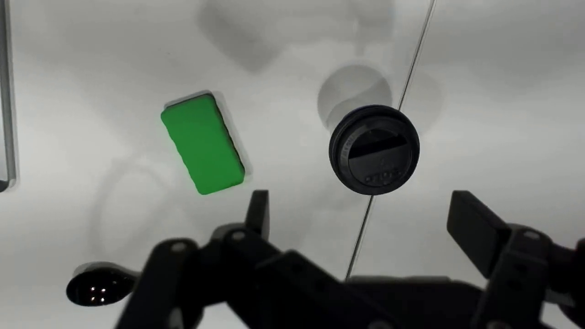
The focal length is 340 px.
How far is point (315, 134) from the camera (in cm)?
38.5
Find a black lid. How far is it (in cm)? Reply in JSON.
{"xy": [374, 145], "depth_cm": 27.9}
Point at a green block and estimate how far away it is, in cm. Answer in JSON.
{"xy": [192, 118], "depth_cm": 34.5}
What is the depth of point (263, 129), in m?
0.376
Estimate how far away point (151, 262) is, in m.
0.100
